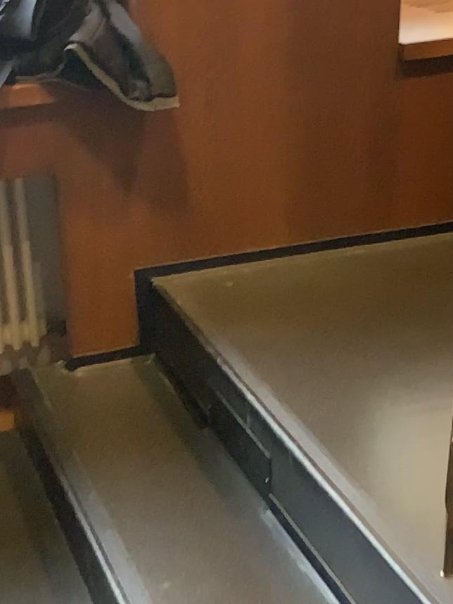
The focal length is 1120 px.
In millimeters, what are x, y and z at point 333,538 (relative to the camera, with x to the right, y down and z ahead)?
(160, 354, 1698)

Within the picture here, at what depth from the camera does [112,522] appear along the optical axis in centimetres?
198

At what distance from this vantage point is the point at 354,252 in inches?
105

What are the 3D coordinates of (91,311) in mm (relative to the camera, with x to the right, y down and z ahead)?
(-303, 20, 2494)

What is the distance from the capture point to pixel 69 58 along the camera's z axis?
222 cm

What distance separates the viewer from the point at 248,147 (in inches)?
96.8

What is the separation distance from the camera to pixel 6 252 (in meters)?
2.65

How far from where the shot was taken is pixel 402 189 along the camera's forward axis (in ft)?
8.75

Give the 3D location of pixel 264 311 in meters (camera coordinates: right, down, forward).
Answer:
(0.08, 0.02, 2.36)

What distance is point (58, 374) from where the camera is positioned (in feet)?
8.23

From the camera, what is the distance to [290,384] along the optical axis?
205 centimetres

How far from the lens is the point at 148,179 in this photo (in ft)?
7.87
